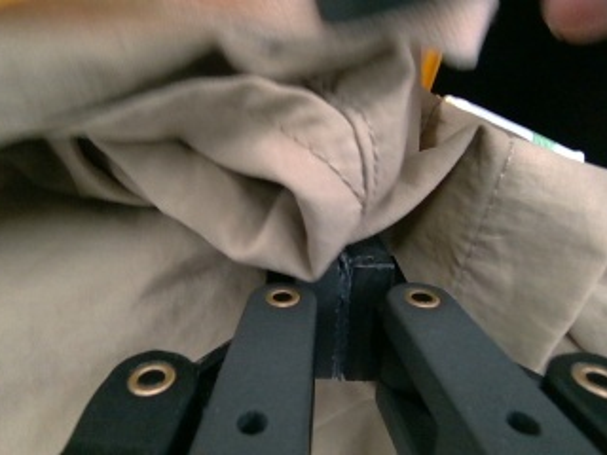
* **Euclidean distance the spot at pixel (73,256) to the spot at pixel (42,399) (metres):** 0.050
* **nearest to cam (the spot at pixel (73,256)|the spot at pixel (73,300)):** spot at pixel (73,300)
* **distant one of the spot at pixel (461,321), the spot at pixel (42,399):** spot at pixel (42,399)
